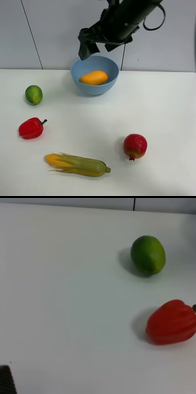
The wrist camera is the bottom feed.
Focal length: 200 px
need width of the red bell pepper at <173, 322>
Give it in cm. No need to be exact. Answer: 9 centimeters.
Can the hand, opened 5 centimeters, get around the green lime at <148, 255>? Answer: No.
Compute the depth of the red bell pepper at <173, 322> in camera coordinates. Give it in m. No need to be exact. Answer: 0.33 meters.
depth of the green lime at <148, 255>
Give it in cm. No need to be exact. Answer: 43 centimeters.
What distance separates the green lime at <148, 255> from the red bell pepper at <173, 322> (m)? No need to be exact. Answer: 0.16 meters.
